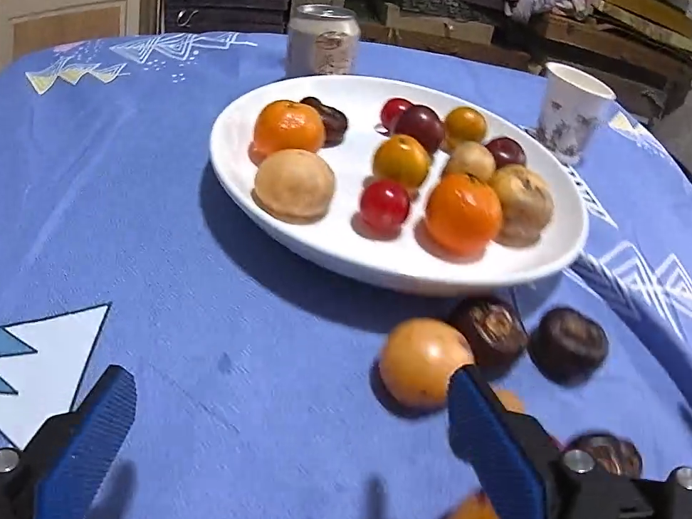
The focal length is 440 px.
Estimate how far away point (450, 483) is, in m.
0.152
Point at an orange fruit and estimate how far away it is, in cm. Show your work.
Pixel: (287, 125)
Edges: (254, 130), (322, 124)
Span in pixels = sqrt((322 - 254)^2 + (130 - 124)^2) = 68 px
Actual span ≈ 4.5 cm
Depth = focal length * actual span / span in pixels = 440 * 4.5 / 68 = 29.1 cm
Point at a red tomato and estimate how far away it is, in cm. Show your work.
Pixel: (386, 202)
Edges: (384, 179), (384, 233)
Span in pixels = 233 - 179 = 54 px
Actual span ≈ 3.0 cm
Depth = focal length * actual span / span in pixels = 440 * 3.0 / 54 = 24.4 cm
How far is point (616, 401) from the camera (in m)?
0.177
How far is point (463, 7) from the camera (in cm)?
111.6
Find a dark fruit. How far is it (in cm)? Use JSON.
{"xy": [567, 344], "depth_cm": 18.1}
